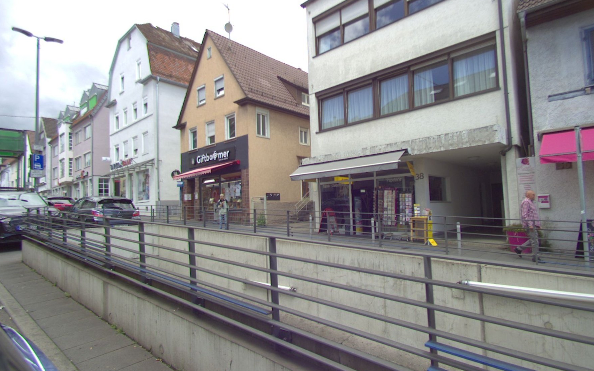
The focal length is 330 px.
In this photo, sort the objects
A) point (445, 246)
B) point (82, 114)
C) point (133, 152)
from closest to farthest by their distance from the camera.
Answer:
point (445, 246) < point (133, 152) < point (82, 114)

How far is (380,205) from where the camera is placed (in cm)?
1249

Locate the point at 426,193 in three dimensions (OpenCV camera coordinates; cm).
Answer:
(450, 26, 1156)

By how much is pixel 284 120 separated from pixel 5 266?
50.9 ft

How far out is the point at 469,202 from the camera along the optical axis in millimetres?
14970

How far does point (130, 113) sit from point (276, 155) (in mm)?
16644

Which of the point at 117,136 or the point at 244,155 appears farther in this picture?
the point at 117,136

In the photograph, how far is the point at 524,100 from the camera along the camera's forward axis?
11.6 m

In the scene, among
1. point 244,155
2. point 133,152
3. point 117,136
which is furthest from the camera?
point 117,136

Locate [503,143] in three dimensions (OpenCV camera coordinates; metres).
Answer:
(5.94, -1.18, 9.59)

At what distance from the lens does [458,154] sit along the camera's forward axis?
1128cm

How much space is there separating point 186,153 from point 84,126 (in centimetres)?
2256

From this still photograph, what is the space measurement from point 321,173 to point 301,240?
2.55m

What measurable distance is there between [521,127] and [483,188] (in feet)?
25.8

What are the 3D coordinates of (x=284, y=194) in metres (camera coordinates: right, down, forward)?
(-0.73, 0.54, 19.91)

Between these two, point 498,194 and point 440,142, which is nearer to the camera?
point 440,142

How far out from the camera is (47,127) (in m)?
51.9

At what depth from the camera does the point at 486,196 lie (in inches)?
680

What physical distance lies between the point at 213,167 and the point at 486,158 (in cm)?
1402

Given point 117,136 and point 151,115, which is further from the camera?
point 117,136

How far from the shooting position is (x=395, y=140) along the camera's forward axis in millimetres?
12372

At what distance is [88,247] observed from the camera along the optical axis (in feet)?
26.8

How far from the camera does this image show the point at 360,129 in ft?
44.1
